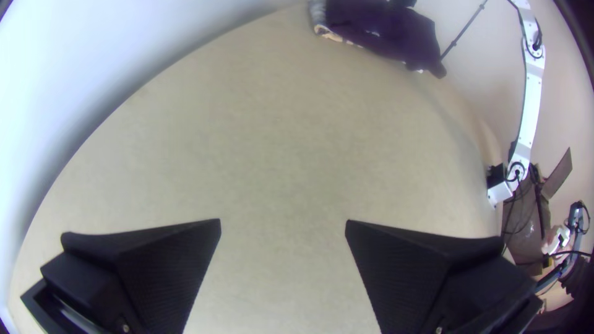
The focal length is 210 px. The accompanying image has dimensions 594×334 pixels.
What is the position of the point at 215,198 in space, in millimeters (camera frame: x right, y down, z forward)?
(-73, 30, 226)

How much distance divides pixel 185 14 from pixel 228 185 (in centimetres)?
47.3

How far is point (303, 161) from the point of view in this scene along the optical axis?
261 millimetres

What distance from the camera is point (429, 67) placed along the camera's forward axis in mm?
367

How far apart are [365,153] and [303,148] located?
9.2 centimetres

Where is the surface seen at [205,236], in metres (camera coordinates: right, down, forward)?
(-0.035, 0.030, 0.091)

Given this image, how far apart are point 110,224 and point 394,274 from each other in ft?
0.906

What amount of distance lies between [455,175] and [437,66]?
26.0 centimetres

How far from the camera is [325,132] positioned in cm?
28.4

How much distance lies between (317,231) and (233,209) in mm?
96

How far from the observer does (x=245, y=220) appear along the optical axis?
0.730ft

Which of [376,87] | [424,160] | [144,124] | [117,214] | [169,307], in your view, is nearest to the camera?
[169,307]

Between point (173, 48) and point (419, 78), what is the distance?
0.632m

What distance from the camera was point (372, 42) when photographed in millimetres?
361

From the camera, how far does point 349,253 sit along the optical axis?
0.226m

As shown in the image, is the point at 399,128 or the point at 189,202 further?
the point at 399,128

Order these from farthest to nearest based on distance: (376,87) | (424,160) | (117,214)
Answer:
(376,87) → (424,160) → (117,214)

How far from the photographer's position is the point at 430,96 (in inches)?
15.21

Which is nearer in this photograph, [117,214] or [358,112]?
[117,214]

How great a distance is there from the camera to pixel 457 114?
1.290 ft

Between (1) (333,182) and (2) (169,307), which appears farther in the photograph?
(1) (333,182)

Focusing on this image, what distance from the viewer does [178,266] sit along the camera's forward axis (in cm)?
6.8

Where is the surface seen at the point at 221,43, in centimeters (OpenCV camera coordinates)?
(-10.9, -23.2, 32.8)
